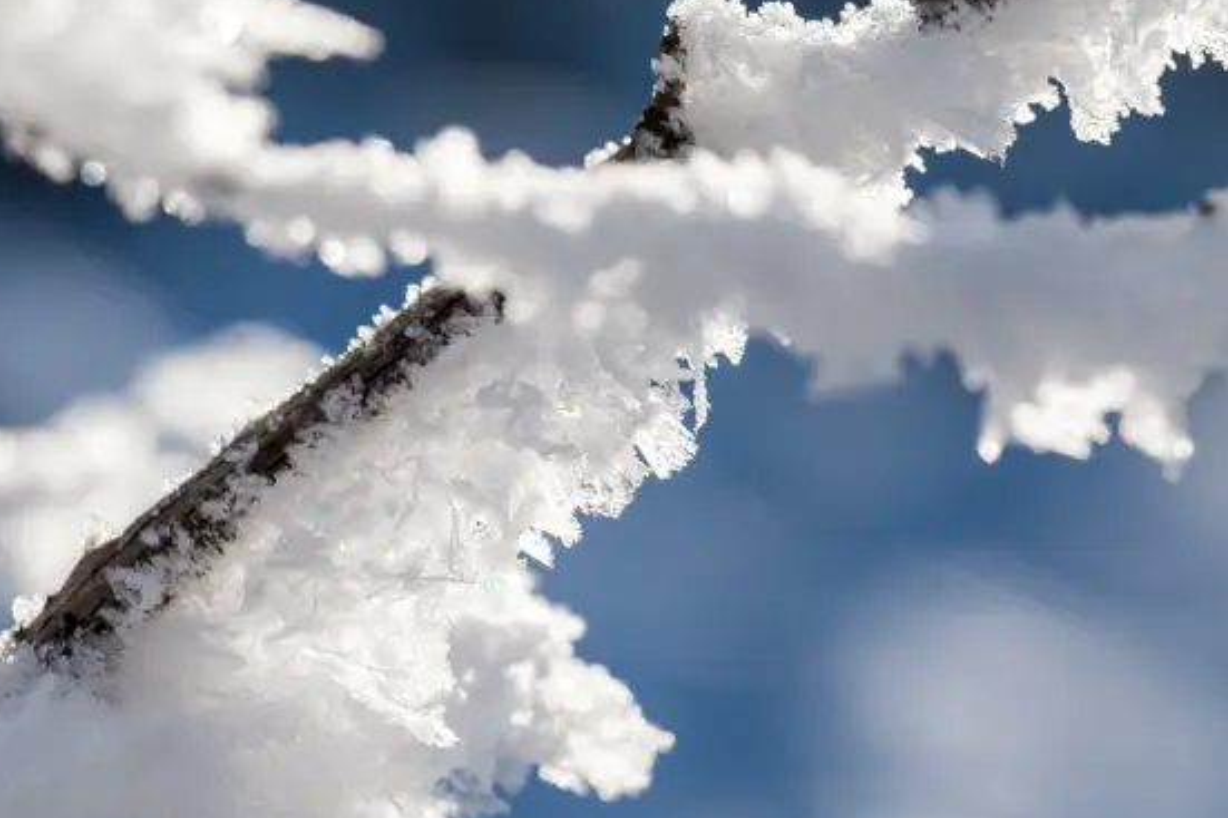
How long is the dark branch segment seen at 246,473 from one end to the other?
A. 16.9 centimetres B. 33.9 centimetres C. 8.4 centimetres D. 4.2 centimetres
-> D
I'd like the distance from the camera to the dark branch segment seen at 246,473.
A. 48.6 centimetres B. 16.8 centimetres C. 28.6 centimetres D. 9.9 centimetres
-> B
